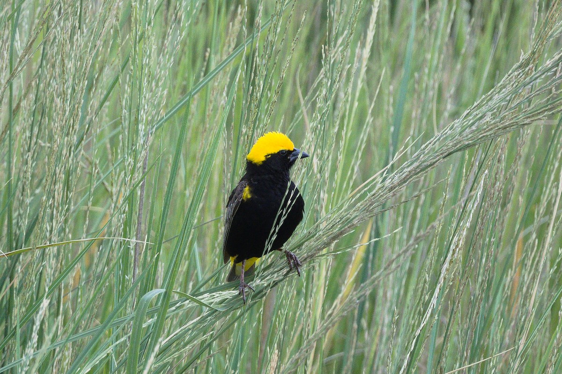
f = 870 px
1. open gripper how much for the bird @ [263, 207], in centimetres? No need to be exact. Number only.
5
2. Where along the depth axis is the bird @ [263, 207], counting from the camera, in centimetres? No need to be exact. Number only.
54
